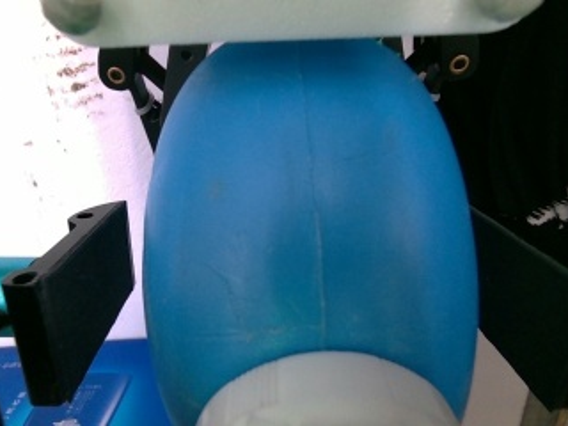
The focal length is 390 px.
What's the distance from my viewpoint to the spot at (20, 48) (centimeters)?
Roughly 25.7 cm from the viewpoint.

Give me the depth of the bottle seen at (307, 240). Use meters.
Roughly 0.061 m from the viewpoint.

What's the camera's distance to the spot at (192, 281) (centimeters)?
Looks like 6.1 cm.

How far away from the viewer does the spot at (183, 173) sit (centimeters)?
Approximately 6.4 cm.

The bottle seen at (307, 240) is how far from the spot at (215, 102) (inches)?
~1.1 in

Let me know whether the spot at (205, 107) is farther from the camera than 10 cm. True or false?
False

